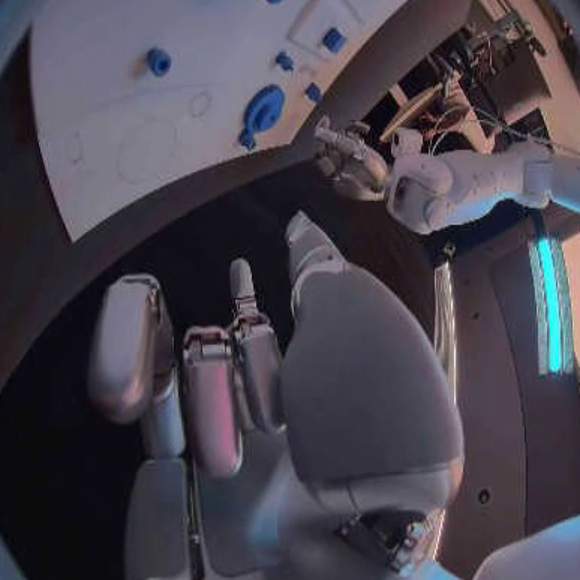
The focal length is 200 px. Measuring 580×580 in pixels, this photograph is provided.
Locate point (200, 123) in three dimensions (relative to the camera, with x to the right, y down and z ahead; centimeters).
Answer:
(-9.5, -14.1, 17.6)

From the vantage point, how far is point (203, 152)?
21.7 centimetres

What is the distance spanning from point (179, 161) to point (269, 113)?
11.9cm

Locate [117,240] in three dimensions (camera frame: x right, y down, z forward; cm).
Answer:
(-21.7, -5.4, 19.9)

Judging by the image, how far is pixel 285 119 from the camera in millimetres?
296

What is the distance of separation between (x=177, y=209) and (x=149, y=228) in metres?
0.050

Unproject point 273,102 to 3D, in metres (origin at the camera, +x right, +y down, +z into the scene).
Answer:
(-0.022, -0.189, 0.214)

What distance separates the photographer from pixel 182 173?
215 mm

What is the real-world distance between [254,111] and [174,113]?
10.2 centimetres

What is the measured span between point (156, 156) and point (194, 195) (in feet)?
0.422

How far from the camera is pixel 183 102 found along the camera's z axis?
13.9cm

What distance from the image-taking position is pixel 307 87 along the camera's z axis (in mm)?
254

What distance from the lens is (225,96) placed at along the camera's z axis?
0.562 ft

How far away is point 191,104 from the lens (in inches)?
5.79

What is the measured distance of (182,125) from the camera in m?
0.158

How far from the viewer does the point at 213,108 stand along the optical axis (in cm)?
17.3

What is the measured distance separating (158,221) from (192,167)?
84 millimetres
